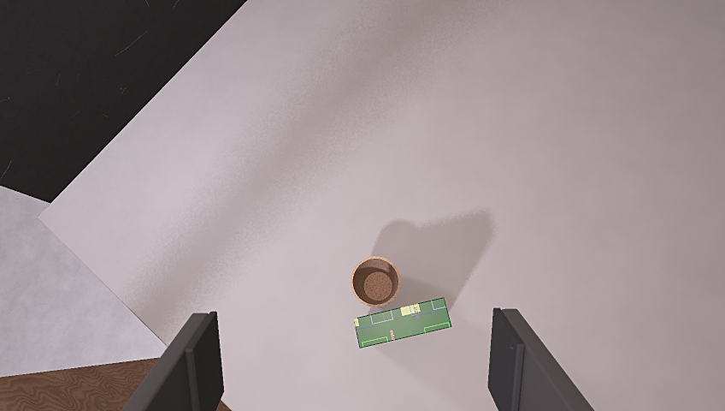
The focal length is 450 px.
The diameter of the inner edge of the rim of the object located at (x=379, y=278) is 5cm.
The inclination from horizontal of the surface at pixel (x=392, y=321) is 0 degrees.
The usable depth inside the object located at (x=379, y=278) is 6cm.
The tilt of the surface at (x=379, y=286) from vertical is 90 degrees.
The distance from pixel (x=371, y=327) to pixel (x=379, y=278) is 13cm.
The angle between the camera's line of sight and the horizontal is 74 degrees.
